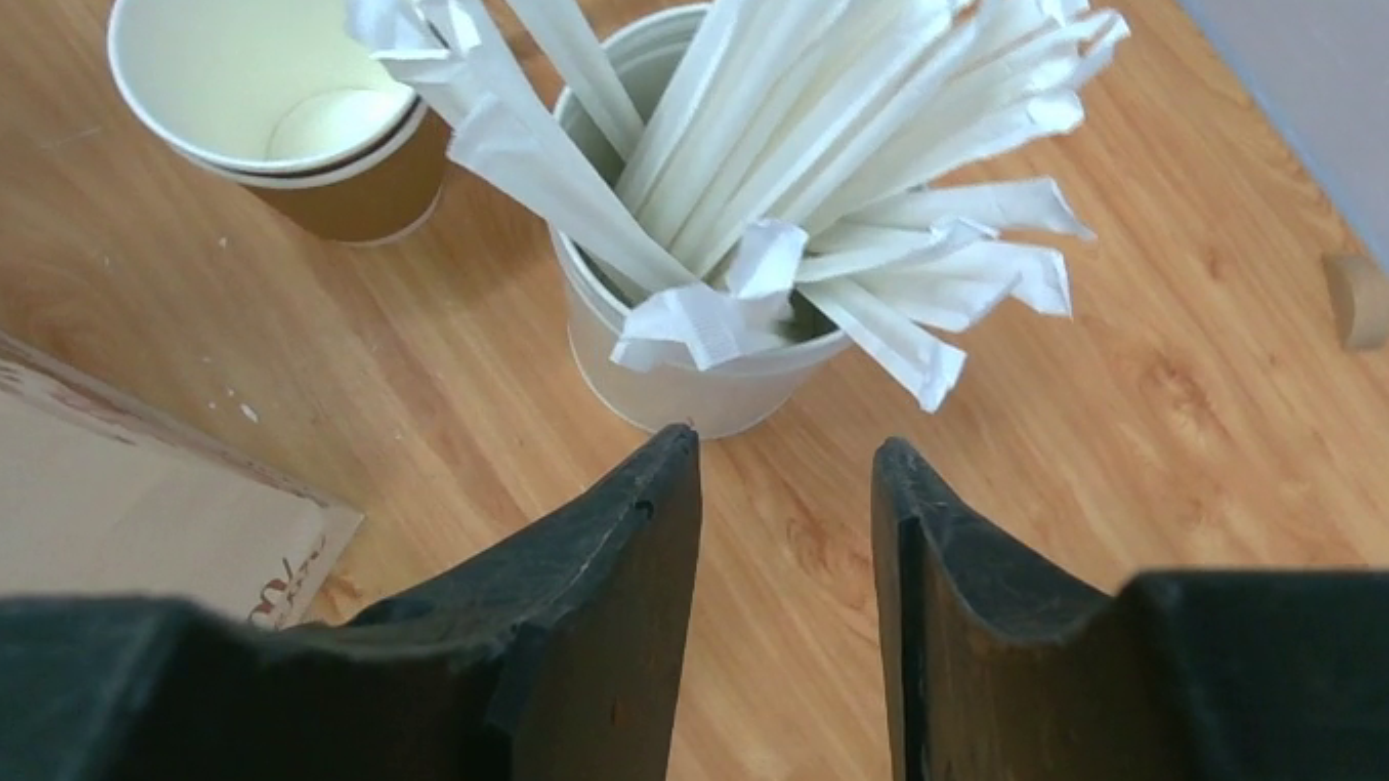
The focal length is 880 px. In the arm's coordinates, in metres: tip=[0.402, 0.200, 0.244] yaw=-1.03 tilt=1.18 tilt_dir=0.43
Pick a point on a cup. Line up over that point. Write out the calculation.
Cup: pixel (257, 89)
Spot straight below the gripper: (663, 542)
Offset right in the picture ≈ -0.160 m
Offset up in the picture ≈ 0.155 m
Picture right, in the arm's axes = (cos(yaw), sin(yaw)) = (cos(-1.03), sin(-1.03)) = (0.515, -0.857)
Picture up, in the arm's axes = (-sin(yaw), cos(yaw)) = (0.857, 0.515)
Move = offset right · picture right + offset up · picture up = -0.160 · (0.515, -0.857) + 0.155 · (0.857, 0.515) = (0.050, 0.217) m
Target = tip + move = (0.402, 0.200) + (0.050, 0.217) = (0.452, 0.417) m
Length of the move = √(0.050² + 0.217²) = 0.223 m
Lined up already (within 0.02 m)? 0.223 ≥ 0.02, so no
